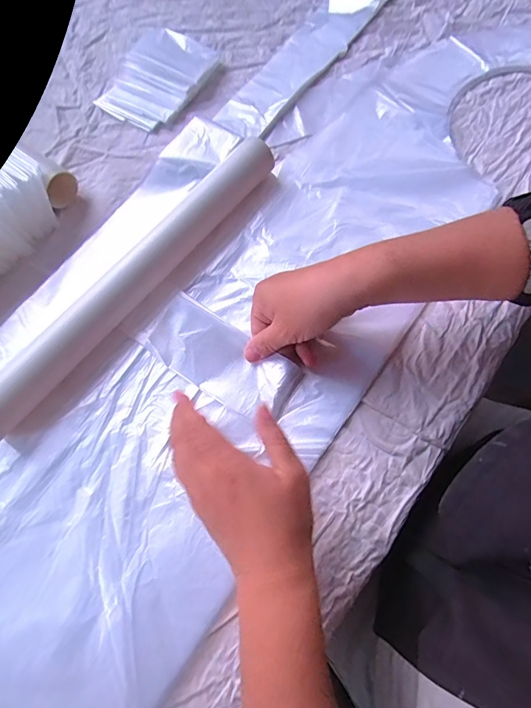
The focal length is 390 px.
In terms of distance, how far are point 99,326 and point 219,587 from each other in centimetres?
24.2

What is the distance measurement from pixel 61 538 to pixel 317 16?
63.8 centimetres

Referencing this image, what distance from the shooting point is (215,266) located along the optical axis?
15.00 inches

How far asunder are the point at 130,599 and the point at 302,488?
0.528ft

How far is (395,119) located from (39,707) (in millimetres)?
605

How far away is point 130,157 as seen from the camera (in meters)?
0.435

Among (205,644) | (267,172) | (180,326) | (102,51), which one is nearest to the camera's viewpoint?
(205,644)

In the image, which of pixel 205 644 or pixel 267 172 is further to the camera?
pixel 267 172

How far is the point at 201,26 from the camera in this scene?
0.498m

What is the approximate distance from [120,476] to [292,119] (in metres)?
0.409

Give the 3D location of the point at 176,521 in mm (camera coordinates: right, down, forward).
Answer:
(-71, 133, 311)

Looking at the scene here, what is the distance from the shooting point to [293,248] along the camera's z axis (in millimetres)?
384

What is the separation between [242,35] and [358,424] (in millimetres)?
496

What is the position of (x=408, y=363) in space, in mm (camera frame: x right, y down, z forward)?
(128, 8, 348)

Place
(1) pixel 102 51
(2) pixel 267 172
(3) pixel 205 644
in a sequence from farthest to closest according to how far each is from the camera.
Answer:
(1) pixel 102 51 → (2) pixel 267 172 → (3) pixel 205 644

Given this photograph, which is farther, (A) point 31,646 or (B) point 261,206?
(B) point 261,206

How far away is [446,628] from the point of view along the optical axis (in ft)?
0.687

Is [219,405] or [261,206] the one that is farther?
[261,206]

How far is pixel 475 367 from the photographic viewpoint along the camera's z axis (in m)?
0.345

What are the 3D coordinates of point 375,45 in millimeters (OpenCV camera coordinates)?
(132, -373, 472)

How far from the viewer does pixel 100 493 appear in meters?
0.318

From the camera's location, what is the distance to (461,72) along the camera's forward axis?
44.1cm

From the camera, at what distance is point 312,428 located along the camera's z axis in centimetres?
32.9
